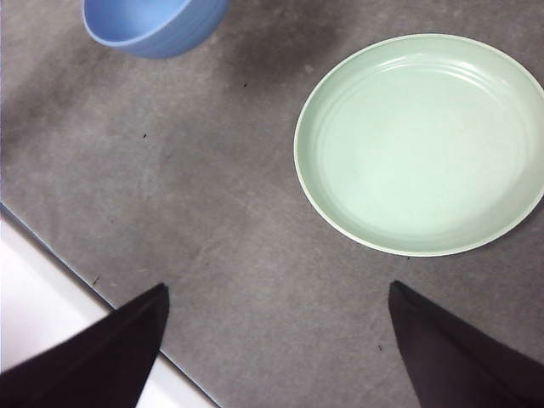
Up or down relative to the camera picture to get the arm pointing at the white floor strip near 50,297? Down
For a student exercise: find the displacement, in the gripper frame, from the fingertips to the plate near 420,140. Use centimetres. 12cm to the right, 0cm up, 22cm forward
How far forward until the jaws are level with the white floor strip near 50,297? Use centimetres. 21cm
